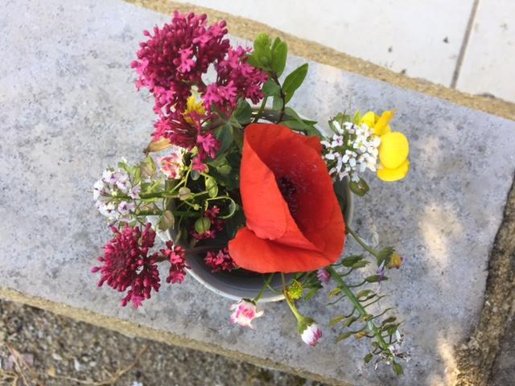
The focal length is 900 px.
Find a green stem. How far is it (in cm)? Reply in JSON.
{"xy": [358, 307], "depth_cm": 44.6}
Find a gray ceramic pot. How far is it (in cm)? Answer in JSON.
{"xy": [242, 277], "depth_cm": 48.4}
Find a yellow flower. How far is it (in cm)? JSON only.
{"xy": [389, 146], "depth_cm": 43.1}
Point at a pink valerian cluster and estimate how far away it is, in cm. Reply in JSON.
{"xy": [186, 71], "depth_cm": 38.0}
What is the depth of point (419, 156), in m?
0.59
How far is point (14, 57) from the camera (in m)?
0.59
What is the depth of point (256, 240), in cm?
38.0
